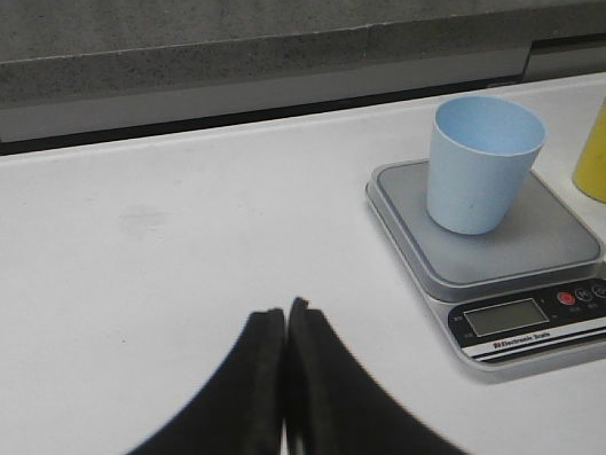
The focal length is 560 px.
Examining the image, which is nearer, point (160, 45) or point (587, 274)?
point (587, 274)

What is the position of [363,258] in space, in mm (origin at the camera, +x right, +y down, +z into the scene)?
(49, 25, 460)

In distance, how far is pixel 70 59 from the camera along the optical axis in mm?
501

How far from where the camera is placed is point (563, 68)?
2.325ft

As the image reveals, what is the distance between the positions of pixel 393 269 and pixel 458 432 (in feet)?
0.451

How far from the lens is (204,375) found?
0.374 metres

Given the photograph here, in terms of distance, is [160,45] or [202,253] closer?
[202,253]

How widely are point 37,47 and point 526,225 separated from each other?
45.3cm

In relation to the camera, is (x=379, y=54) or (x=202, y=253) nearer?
(x=202, y=253)

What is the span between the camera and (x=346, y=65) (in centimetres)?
60.4

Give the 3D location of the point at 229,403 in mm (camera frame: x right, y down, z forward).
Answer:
(-11, 25, 81)

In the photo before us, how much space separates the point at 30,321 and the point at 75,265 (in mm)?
58

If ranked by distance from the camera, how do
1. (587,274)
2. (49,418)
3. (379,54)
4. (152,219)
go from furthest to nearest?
(379,54), (152,219), (587,274), (49,418)

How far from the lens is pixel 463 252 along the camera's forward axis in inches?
16.56

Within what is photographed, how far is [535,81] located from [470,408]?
490 mm

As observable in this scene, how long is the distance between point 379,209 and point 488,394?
17.1cm

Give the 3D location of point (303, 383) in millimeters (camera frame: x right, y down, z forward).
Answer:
(0, 26, 96)

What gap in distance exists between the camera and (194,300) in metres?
0.421

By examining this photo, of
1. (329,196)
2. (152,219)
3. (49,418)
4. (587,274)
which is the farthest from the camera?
(329,196)

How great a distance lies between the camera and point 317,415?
7.9 cm

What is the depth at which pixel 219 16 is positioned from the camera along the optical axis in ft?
1.882

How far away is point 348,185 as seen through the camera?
0.533 m

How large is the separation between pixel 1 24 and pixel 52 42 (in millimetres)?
74
